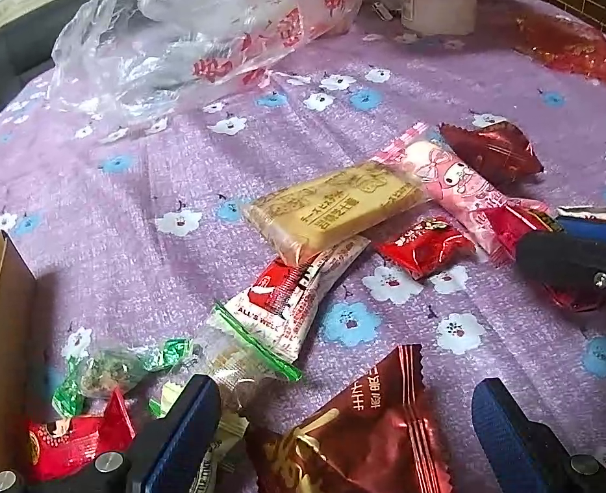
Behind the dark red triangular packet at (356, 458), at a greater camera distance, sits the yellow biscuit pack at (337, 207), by 3.1 inches.
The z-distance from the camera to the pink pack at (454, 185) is 7.1 inches.
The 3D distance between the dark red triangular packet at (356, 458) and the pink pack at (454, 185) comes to 5.3 inches.
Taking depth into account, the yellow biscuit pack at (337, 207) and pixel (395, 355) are 3.1 inches apart.
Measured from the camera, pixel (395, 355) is 4.3 inches away.
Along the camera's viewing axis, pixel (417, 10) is 14.6 inches out.
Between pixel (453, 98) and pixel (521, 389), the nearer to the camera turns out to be pixel (521, 389).
